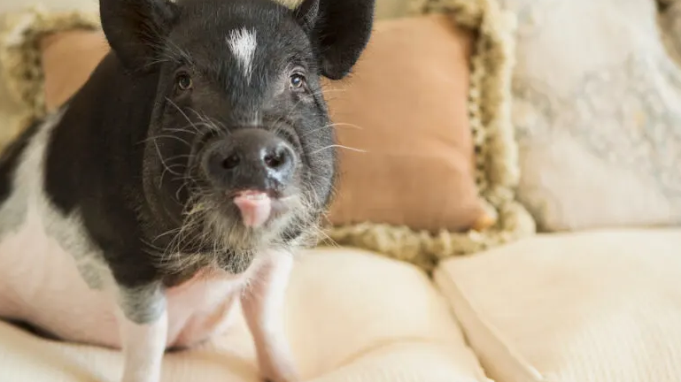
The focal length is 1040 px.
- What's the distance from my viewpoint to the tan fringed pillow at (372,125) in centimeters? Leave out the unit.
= 91.7
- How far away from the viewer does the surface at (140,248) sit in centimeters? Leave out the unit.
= 67.2
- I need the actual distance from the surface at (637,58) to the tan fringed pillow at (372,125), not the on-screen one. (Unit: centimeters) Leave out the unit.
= 26.5
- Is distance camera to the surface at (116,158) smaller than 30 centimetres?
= nope
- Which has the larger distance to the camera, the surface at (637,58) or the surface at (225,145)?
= surface at (637,58)
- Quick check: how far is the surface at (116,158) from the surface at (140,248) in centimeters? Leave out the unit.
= 6.0
